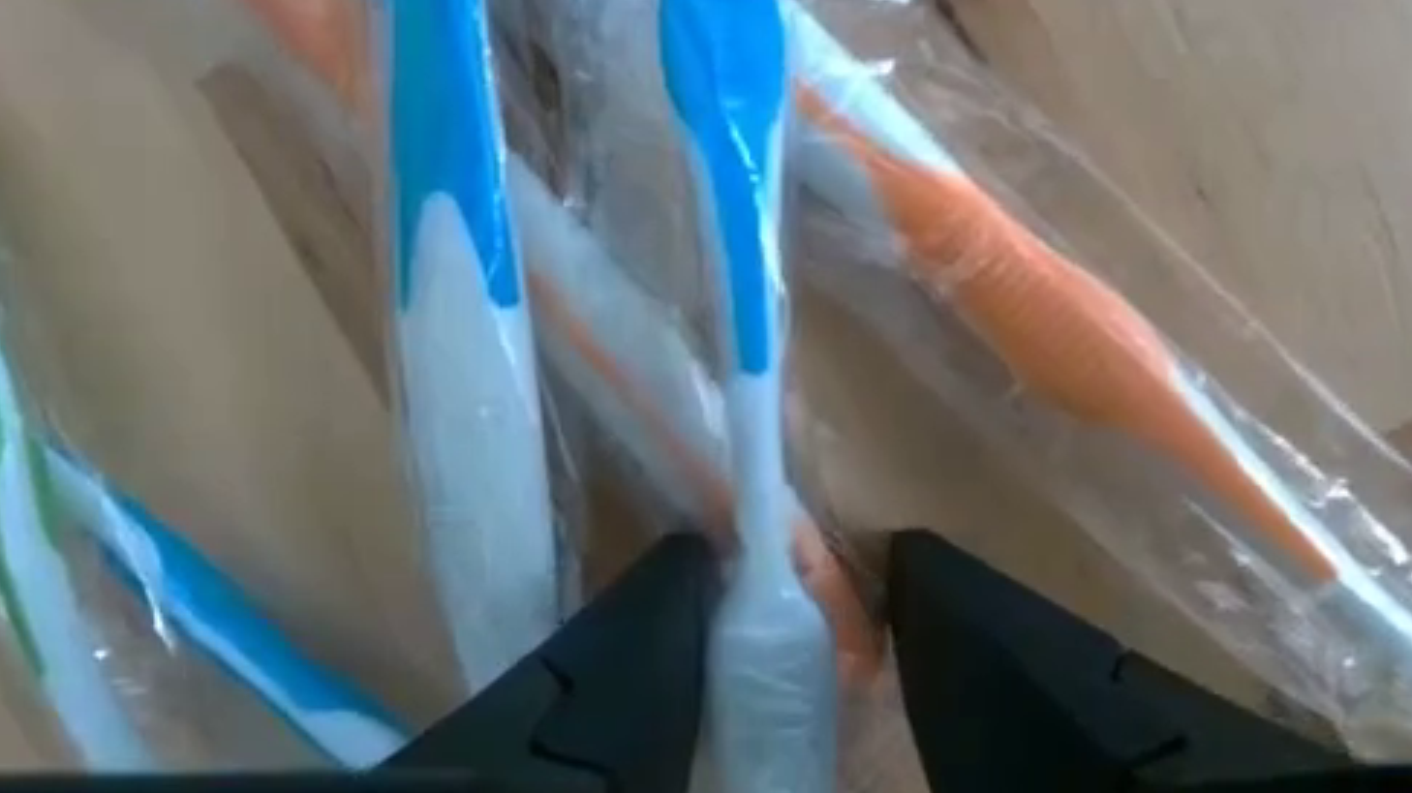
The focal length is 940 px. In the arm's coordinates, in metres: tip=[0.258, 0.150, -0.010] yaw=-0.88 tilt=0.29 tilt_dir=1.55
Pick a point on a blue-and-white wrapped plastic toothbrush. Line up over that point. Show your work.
Blue-and-white wrapped plastic toothbrush: at (727, 318)
Spot straight below the gripper: (812, 562)
Offset right in the picture ≈ -0.008 m
Offset up in the picture ≈ 0.029 m
Picture right, in the arm's axes = (cos(yaw), sin(yaw)) = (cos(-0.88), sin(-0.88)) = (0.637, -0.771)
Picture up, in the arm's axes = (-sin(yaw), cos(yaw)) = (0.771, 0.637)
Move = offset right * picture right + offset up * picture up = -0.008 * (0.637, -0.771) + 0.029 * (0.771, 0.637) = (0.017, 0.025) m
Goal = tip + move = (0.258, 0.150) + (0.017, 0.025) = (0.275, 0.175) m
Distance to move = sqrt(0.017^2 + 0.025^2) = 0.030 m
Already lined up (within 0.02 m)? 0.030 >= 0.02, so no
